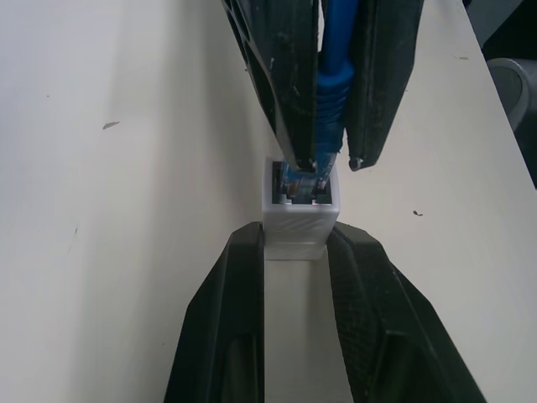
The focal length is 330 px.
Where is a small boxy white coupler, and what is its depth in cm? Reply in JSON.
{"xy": [297, 230], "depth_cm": 9.2}
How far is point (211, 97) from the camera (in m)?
0.14
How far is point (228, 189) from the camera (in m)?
0.12
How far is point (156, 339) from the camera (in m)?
0.10
